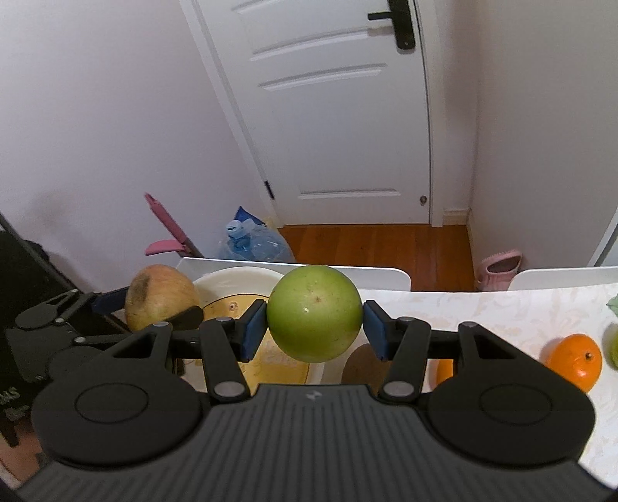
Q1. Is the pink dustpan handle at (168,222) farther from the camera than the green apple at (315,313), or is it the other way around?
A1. the pink dustpan handle

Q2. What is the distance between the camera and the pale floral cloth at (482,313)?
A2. 241mm

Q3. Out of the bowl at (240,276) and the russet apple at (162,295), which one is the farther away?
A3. the bowl

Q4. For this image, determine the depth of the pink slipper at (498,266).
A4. 598mm

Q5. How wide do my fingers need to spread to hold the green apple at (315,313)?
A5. 44mm

